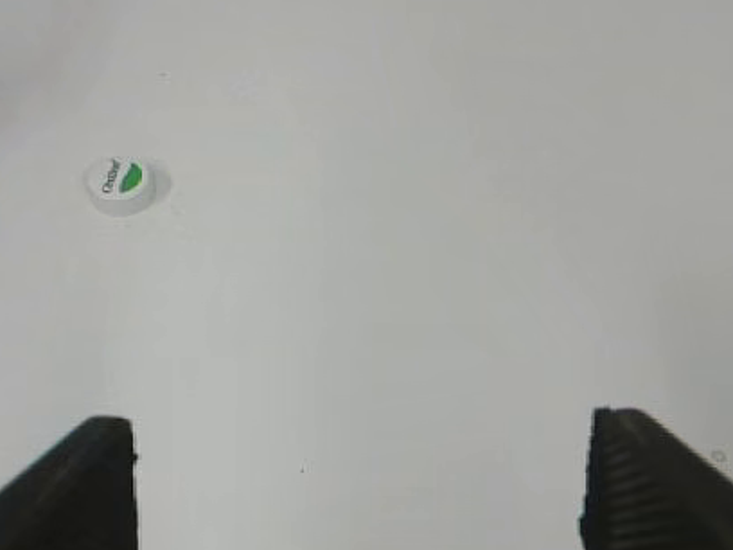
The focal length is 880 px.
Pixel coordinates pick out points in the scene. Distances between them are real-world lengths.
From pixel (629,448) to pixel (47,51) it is 48 centimeters.
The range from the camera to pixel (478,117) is 50 centimeters.
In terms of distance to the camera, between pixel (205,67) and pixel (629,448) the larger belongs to pixel (205,67).
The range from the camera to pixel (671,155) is 49 centimeters.
